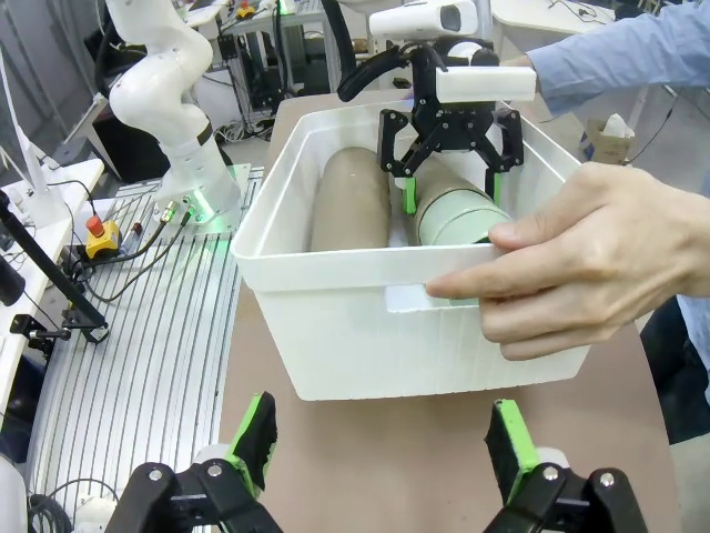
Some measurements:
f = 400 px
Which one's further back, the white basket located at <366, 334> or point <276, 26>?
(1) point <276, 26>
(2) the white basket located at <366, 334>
1
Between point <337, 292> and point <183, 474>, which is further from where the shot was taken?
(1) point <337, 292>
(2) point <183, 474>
1
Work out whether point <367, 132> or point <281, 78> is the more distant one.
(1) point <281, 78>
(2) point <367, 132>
1
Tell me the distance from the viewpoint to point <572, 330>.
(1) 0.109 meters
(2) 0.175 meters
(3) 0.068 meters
2
